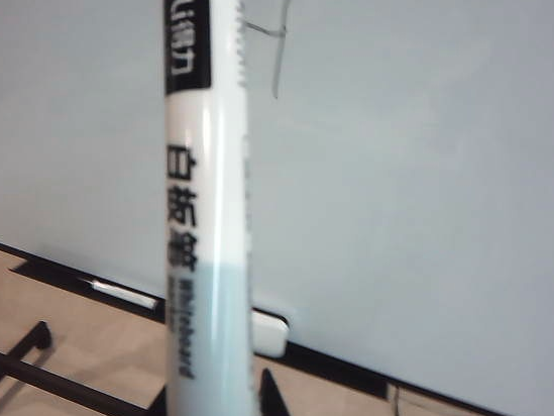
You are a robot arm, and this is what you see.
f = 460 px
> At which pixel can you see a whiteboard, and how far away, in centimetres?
(424,161), 44.5 cm
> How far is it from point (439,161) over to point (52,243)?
About 57.6 cm.
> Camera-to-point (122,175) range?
About 58.3 cm.
